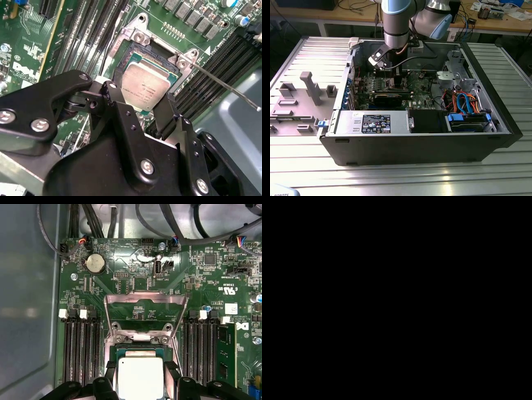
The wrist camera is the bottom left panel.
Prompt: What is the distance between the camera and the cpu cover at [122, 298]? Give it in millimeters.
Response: I'd say 120mm.

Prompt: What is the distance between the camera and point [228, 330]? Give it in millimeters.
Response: I'd say 145mm.

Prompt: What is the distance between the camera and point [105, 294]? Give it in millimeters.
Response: I'd say 173mm.

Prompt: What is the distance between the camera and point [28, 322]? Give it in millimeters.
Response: I'd say 131mm.

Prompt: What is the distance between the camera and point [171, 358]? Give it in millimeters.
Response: I'd say 167mm.

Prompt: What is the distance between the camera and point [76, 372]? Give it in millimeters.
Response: I'd say 168mm.

